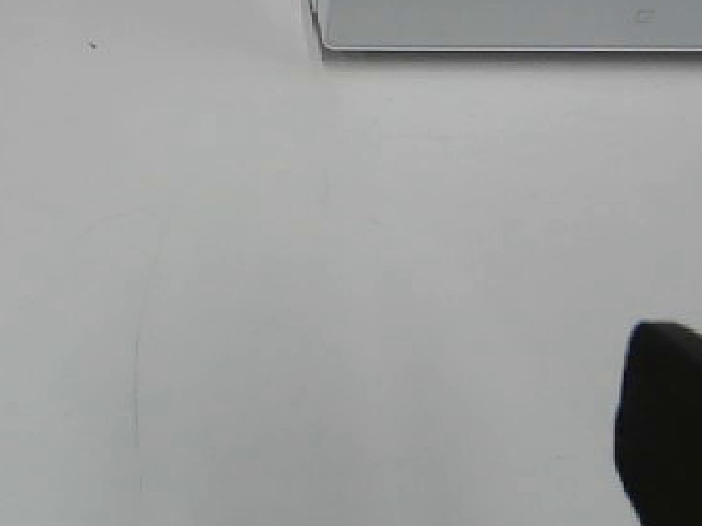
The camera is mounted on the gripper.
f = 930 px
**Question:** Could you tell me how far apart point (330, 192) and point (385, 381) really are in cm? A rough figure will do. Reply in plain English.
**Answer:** A string stretched from point (330, 192) to point (385, 381) would measure 11 centimetres.

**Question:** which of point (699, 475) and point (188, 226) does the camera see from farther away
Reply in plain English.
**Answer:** Of the pair point (699, 475) and point (188, 226), the one farther out is point (188, 226).

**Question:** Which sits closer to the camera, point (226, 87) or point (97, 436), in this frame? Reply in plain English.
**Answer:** Between point (97, 436) and point (226, 87), the nearer to the camera turns out to be point (97, 436).

